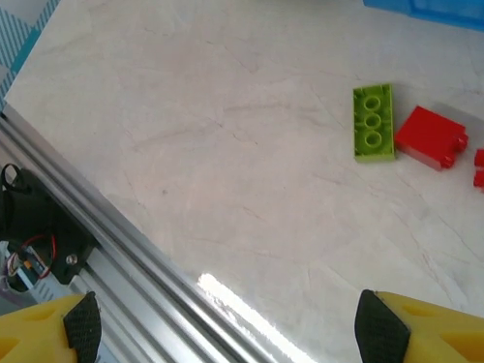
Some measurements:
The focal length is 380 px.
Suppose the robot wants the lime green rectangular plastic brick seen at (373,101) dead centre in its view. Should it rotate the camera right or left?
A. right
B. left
A
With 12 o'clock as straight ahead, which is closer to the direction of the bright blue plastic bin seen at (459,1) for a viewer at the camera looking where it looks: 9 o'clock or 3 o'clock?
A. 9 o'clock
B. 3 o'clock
B
